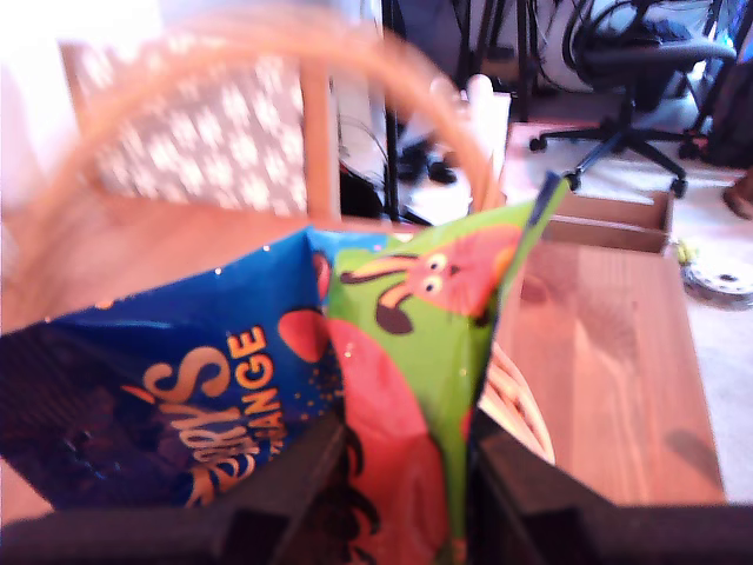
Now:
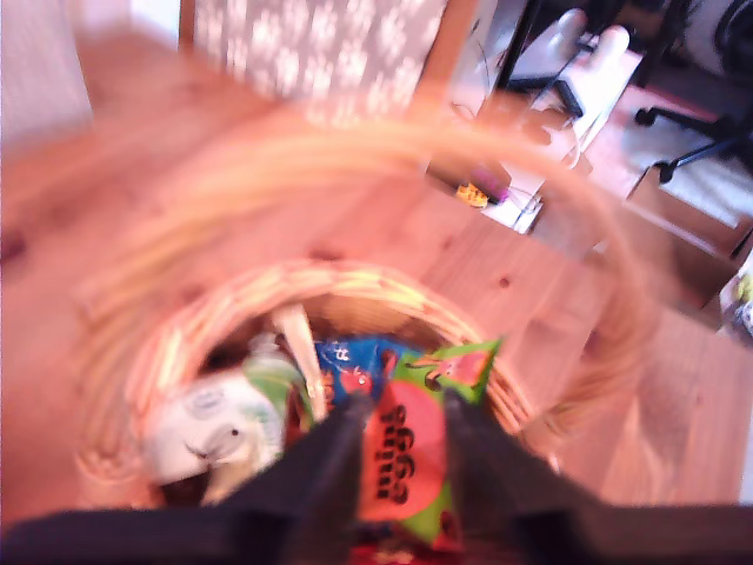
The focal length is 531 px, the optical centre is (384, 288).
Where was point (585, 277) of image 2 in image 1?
hidden
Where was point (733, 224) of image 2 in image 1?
[650, 201]
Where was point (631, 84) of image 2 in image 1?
[514, 122]
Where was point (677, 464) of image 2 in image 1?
[633, 359]
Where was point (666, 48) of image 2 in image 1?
[532, 85]
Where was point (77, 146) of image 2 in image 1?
[16, 292]
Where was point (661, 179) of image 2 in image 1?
[572, 187]
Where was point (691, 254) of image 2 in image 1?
[624, 238]
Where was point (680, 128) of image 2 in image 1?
[572, 142]
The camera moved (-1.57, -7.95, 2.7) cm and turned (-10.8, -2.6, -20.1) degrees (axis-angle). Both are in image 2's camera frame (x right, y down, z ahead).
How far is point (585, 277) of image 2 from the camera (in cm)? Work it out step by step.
Same point in image 1: hidden, so can't triangulate
Depth by eye ≈ 47.6 cm
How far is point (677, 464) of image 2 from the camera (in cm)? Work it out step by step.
Same point in image 1: (633, 359)
Lens distortion: small
With the camera's turn undone = (633, 359) rotated by (10.8, 2.6, 20.1) degrees = (634, 346)
Disparity in y = 346 − 464 = -118 px
Pixels from centre = 346 − 288 = 58 px
Depth = (focal length × move down − pixels from centre × move ahead) / disparity = (531 × (-7.95) − 58 × 2.7) / (-118) = (-4221.45 − 156.6) / (-118) = -4378.05 / (-118) = 37.1 cm
